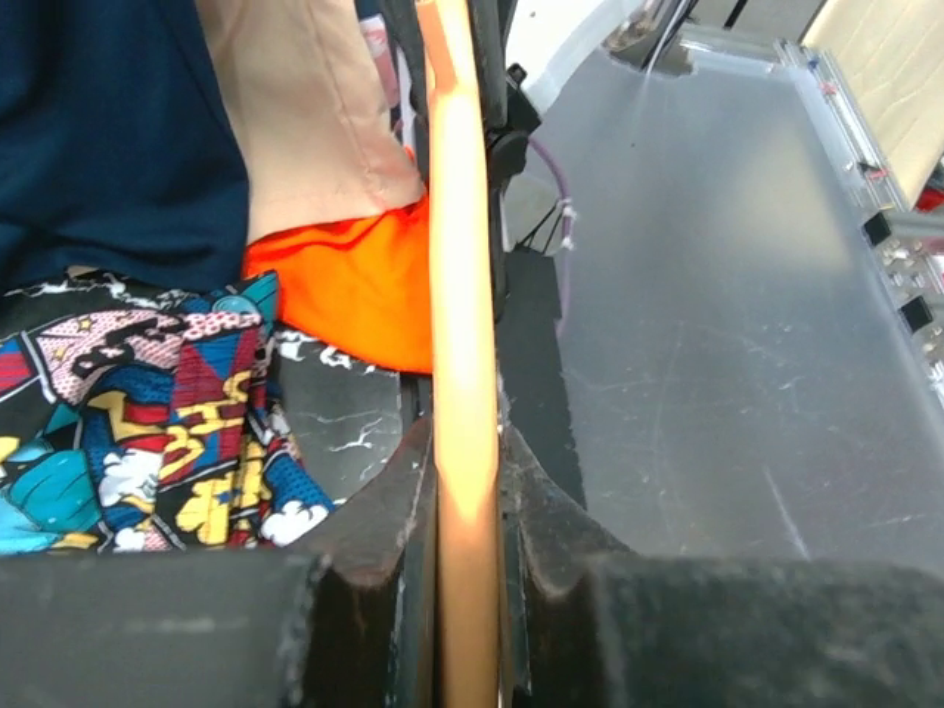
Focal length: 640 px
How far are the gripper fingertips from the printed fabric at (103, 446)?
About 29.1 centimeters.
